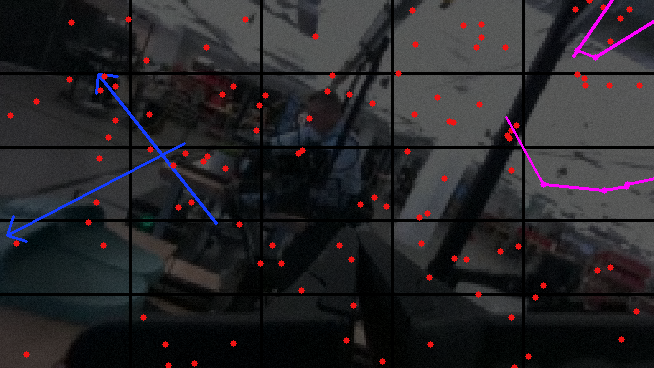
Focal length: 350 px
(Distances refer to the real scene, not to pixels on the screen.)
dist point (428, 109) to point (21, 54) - 5.32 m
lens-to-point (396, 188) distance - 4.80 m
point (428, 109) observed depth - 4.68 m
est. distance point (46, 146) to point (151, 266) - 3.67 m
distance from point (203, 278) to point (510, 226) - 4.59 m
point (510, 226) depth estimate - 4.51 m
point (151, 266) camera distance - 0.49 m
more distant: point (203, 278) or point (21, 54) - point (21, 54)
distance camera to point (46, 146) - 3.24 m
